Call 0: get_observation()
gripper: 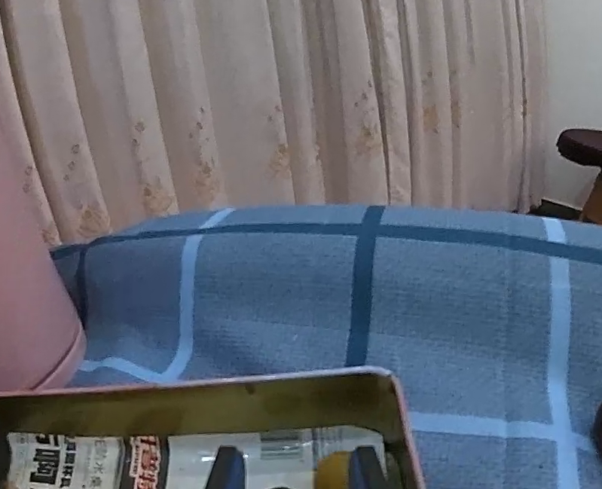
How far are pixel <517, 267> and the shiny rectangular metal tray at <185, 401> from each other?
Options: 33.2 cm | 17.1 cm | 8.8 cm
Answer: 17.1 cm
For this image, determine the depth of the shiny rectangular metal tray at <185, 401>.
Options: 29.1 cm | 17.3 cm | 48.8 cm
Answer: 17.3 cm
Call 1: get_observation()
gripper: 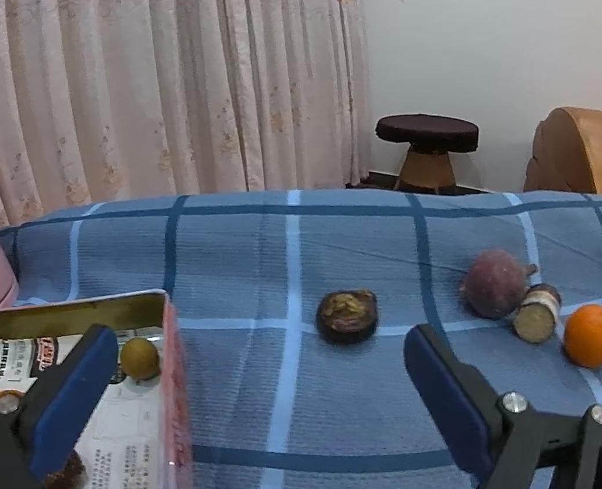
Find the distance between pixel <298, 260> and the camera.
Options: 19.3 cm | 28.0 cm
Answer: 28.0 cm
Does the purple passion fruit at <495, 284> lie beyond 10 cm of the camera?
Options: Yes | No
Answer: Yes
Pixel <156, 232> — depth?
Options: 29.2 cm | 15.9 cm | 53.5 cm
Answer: 29.2 cm
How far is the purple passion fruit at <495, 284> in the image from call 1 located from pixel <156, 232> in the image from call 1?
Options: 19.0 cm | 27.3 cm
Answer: 27.3 cm
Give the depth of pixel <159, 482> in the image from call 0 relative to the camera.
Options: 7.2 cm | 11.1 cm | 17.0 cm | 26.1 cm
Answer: 17.0 cm
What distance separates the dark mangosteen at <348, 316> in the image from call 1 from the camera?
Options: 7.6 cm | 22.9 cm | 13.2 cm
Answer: 22.9 cm
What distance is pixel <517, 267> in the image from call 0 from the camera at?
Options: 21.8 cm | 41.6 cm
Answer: 21.8 cm
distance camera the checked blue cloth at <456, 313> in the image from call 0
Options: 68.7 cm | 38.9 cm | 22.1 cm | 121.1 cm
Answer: 22.1 cm
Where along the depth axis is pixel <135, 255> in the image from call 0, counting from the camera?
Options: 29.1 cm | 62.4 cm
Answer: 29.1 cm
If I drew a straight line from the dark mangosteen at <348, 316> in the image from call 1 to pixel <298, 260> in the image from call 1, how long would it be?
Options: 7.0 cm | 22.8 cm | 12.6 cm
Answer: 7.0 cm
